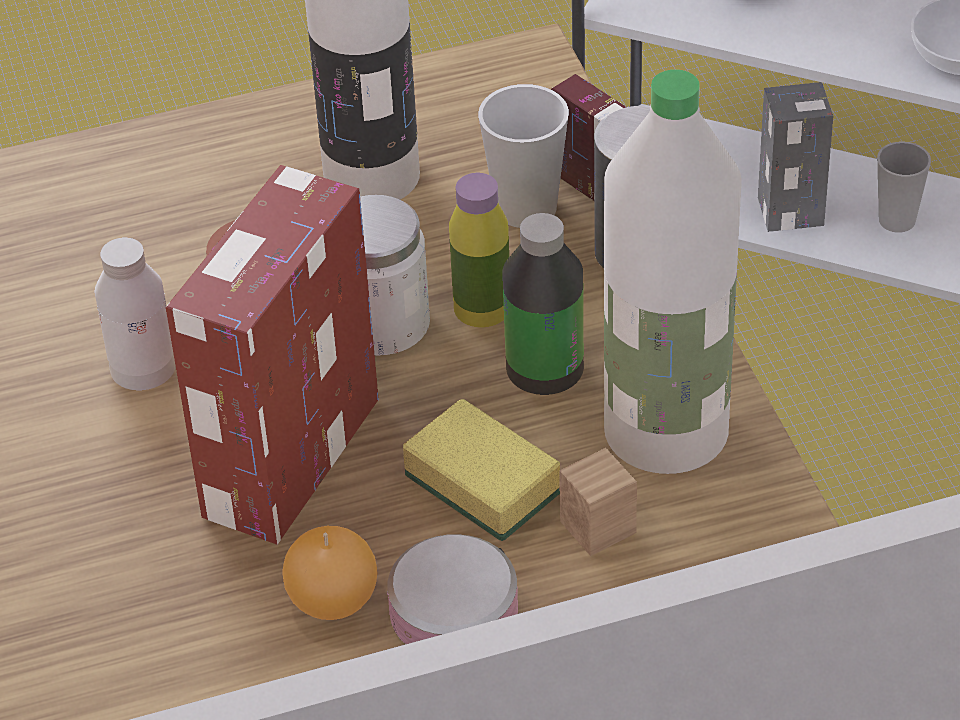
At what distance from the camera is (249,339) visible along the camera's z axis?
1.583 m

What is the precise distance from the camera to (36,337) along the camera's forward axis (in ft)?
6.148

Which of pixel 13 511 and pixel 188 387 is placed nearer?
pixel 188 387

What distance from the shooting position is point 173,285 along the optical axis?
6.261 feet

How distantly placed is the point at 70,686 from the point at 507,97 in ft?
1.868

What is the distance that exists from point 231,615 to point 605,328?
31.6 cm

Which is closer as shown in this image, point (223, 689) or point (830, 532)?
point (830, 532)

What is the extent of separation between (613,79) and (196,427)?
6.286ft

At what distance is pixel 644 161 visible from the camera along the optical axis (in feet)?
5.207

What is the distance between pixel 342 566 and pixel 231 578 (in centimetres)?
10.3

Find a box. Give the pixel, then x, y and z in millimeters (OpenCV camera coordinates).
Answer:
(275,352), at (-132, -5, 1626)

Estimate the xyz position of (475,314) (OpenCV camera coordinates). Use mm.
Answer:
(-3, -33, 1856)

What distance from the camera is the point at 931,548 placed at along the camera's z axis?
125.8cm

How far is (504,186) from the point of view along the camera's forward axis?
1.910 metres

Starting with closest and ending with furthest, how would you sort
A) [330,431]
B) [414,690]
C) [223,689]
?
1. [414,690]
2. [223,689]
3. [330,431]

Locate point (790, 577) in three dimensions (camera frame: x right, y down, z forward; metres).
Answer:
(0.152, 0.107, 1.238)

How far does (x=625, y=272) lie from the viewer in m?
1.638

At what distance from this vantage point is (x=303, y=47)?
3.575 m
